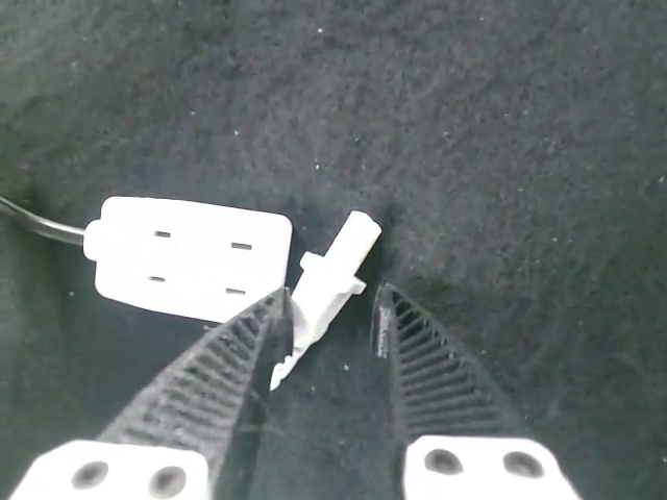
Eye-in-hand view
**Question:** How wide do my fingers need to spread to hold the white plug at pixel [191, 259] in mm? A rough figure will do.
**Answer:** 31

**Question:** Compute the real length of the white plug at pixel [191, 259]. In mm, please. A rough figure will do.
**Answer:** 58

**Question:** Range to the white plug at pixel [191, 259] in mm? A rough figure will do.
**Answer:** 127

